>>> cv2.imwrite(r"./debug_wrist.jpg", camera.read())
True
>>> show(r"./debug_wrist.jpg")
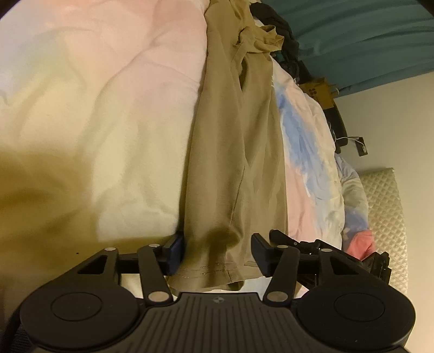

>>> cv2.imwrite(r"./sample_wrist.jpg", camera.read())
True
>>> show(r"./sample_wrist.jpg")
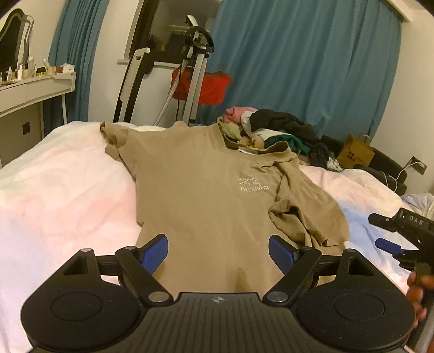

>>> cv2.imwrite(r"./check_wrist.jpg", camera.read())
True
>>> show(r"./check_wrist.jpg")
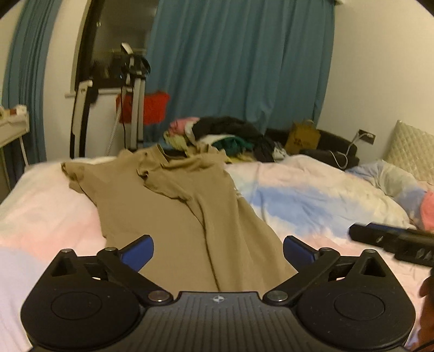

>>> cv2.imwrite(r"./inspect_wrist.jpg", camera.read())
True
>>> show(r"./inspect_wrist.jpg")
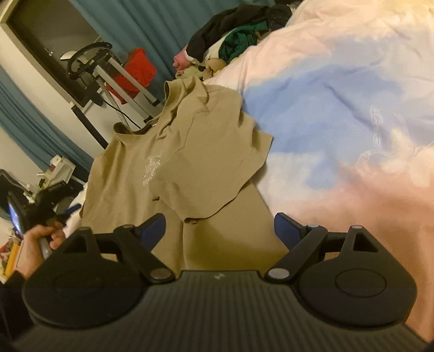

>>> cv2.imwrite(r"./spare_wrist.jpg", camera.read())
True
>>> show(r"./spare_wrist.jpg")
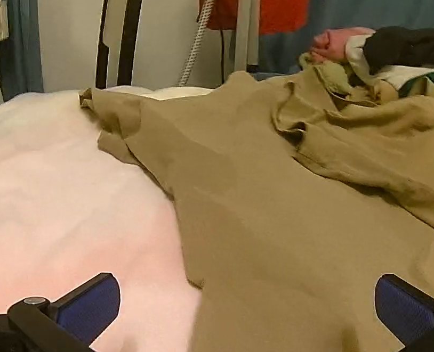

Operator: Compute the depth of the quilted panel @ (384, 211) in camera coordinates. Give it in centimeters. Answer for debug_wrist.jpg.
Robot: About 116.2 centimeters.
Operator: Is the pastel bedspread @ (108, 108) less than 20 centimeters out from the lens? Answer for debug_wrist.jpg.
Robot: Yes.
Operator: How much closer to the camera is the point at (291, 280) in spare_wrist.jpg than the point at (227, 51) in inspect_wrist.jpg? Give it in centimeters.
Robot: 65.0 centimeters.
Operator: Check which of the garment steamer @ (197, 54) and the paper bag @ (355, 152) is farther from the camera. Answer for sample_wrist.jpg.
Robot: The paper bag.
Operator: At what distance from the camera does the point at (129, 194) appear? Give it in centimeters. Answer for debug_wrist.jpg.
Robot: About 13.4 centimeters.
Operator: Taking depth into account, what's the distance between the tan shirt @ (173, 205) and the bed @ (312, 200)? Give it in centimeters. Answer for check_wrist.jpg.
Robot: About 41.6 centimeters.
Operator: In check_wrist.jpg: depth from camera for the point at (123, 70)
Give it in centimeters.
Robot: About 76.0 centimeters.
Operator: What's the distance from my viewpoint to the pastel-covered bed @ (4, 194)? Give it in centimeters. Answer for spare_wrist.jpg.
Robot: About 32.6 centimeters.
